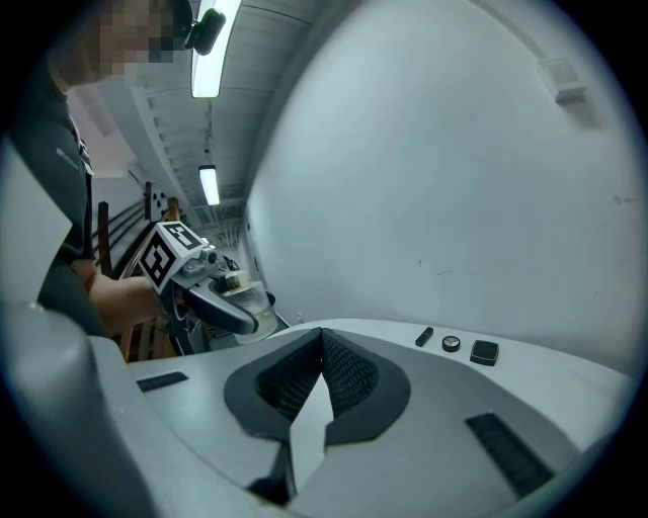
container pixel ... (x=248, y=294)
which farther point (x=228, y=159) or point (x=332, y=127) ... point (x=228, y=159)
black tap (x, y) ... Not in this picture.
